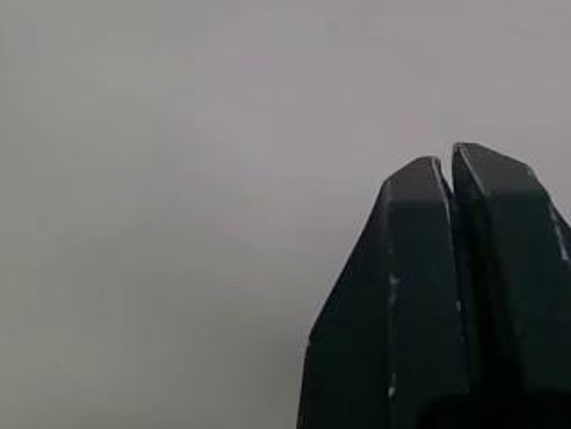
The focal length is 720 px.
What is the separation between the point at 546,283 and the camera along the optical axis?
6.4cm

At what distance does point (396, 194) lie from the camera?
81 millimetres

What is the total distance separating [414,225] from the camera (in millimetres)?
74

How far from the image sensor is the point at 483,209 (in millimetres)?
73

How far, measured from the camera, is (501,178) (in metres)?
0.08

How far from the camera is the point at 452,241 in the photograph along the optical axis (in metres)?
0.07
